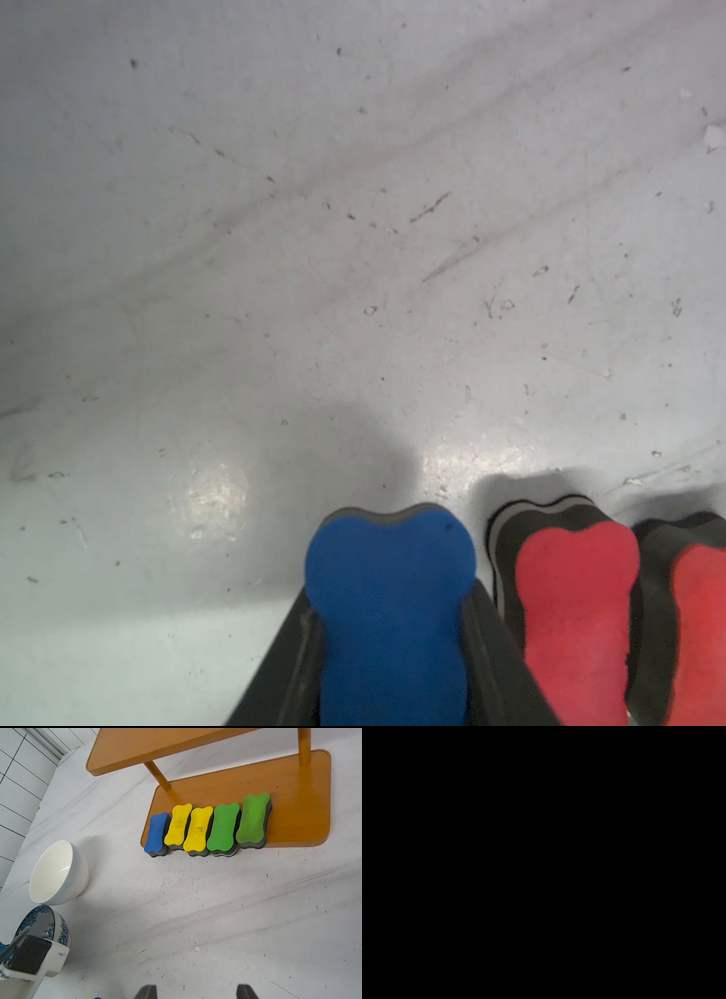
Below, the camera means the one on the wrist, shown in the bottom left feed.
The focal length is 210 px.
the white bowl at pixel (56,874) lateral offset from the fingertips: 11 inches left
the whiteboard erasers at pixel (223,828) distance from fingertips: 9 inches
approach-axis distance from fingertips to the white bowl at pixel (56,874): 13 inches
